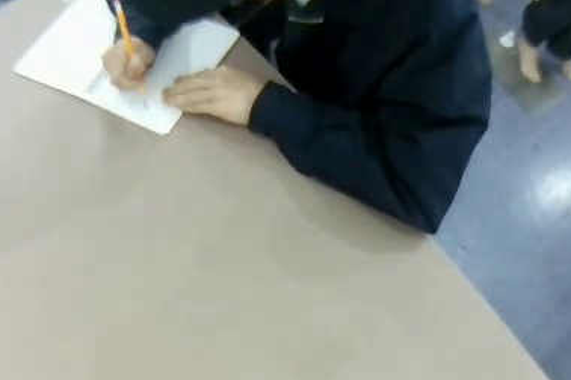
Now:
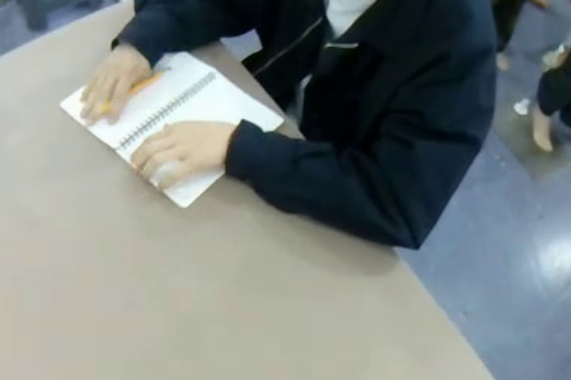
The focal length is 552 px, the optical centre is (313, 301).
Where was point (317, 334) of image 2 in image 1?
[308, 272]
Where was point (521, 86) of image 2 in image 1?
[506, 19]
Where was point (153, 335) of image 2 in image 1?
[140, 286]
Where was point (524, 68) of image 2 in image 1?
[508, 1]
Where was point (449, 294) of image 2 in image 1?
[445, 230]
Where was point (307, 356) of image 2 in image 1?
[298, 296]
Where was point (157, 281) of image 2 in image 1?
[141, 231]
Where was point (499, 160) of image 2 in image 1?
hidden
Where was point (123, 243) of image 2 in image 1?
[103, 197]
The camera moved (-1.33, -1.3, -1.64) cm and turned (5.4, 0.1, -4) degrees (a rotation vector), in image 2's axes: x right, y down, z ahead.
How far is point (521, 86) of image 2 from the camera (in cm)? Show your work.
Match in image 1: (506, 19)
Lens distortion: too large to triangulate
Depth by eye ≈ 221.2 cm
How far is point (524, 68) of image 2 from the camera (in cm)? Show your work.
Match in image 1: (508, 1)
Lens distortion: too large to triangulate
Depth by eye ≈ 226.4 cm
